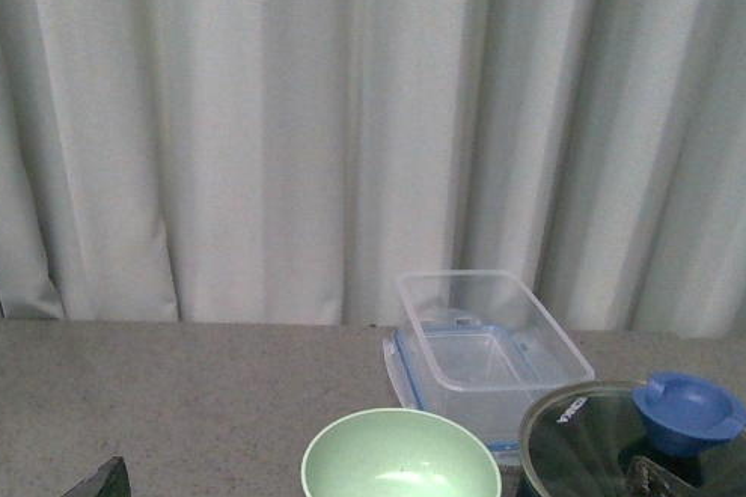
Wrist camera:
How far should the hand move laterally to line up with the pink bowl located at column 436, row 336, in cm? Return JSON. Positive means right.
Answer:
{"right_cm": null}
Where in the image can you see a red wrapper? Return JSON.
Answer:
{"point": null}
